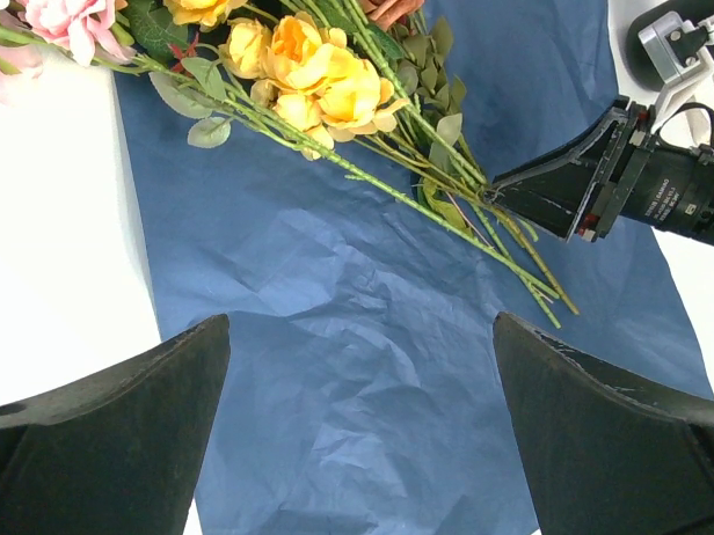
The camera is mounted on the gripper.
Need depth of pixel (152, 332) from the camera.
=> 28.2 cm
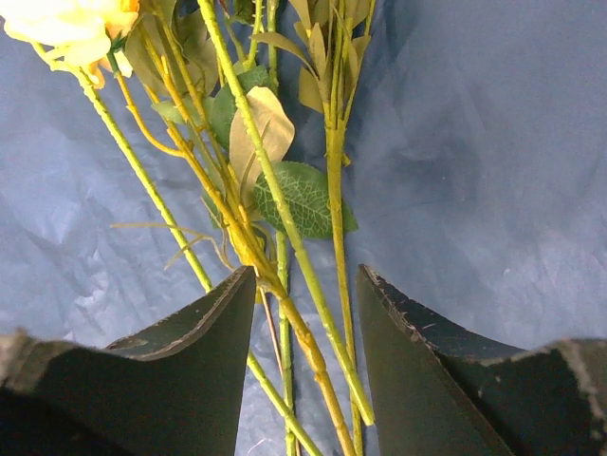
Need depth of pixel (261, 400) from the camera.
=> 20.2 cm
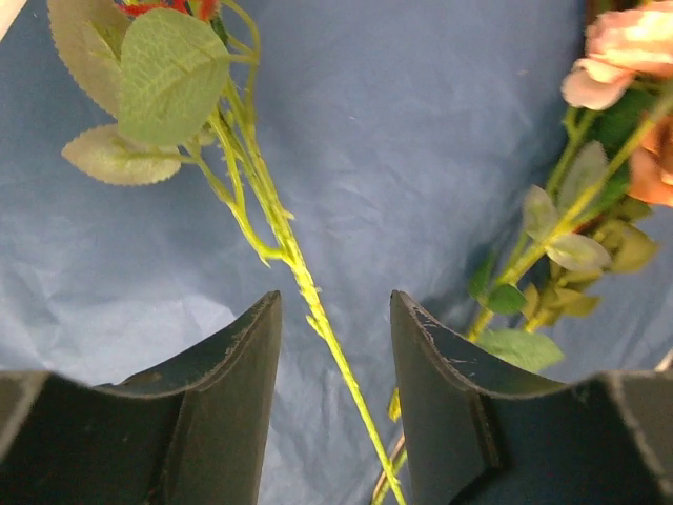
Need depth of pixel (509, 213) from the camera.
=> 23.9 cm
